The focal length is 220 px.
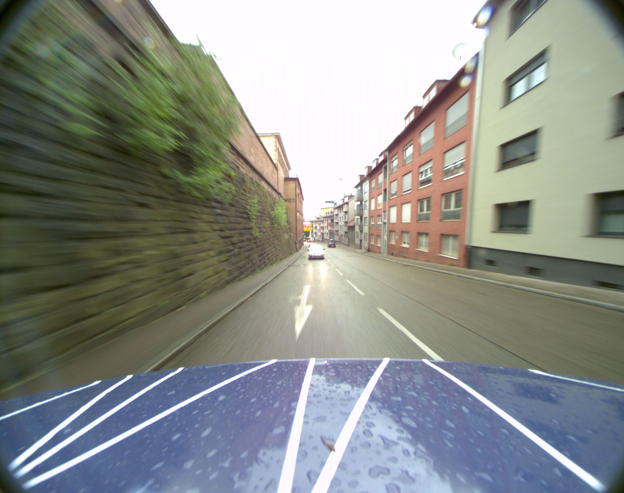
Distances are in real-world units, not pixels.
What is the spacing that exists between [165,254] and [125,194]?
1462mm

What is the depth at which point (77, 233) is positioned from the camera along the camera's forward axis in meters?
3.28

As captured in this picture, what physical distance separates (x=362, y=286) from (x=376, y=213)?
78.6 ft

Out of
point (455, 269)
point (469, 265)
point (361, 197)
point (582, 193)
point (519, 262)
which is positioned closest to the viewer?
point (582, 193)

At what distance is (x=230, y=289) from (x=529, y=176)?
12.5 m

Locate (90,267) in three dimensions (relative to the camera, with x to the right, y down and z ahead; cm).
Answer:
(-342, 29, 337)

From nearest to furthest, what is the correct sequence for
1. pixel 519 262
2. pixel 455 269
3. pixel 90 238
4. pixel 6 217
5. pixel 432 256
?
pixel 6 217
pixel 90 238
pixel 519 262
pixel 455 269
pixel 432 256

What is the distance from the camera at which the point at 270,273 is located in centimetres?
1310

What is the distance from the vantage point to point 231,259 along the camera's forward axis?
28.7 feet

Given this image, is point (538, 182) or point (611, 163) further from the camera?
point (538, 182)

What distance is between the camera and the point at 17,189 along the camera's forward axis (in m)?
2.68

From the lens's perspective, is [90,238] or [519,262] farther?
[519,262]

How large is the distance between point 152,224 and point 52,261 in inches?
82.0

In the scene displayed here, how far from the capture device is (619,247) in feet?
20.2

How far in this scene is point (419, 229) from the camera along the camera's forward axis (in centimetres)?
1840

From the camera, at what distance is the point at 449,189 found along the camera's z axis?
14.2m

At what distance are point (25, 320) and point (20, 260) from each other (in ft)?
2.32

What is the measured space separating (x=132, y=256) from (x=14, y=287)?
5.50 feet

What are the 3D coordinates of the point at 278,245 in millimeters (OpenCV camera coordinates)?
(-3244, -321, 20590)

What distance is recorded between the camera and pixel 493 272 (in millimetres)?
10691

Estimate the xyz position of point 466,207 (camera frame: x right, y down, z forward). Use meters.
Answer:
(8.82, -2.38, 12.63)

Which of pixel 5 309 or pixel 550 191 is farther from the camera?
pixel 550 191

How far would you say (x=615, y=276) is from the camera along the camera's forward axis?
6297 mm
